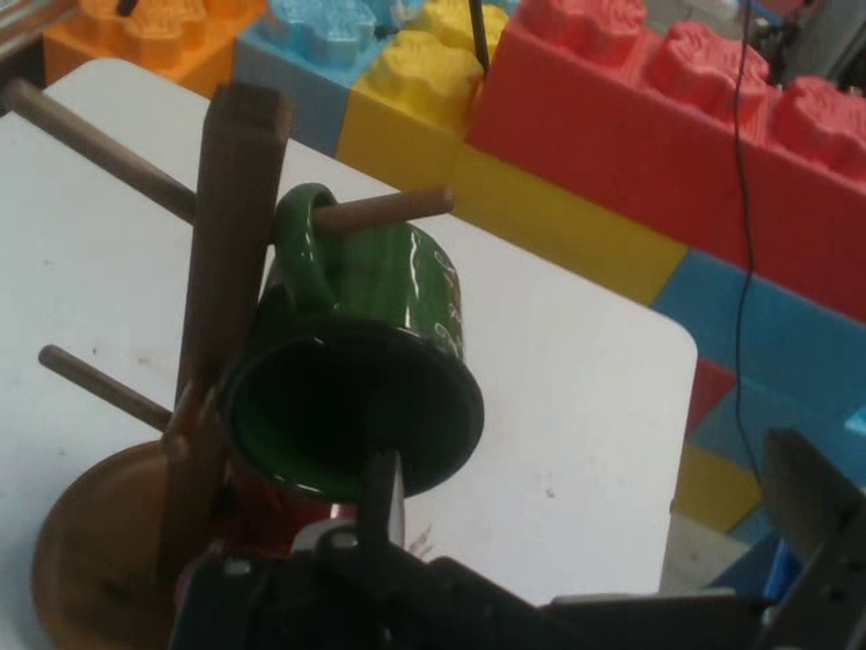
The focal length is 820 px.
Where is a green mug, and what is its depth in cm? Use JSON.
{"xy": [353, 371], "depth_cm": 33.4}
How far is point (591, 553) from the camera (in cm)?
53.7
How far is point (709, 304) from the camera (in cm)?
100.9
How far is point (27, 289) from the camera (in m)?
0.550
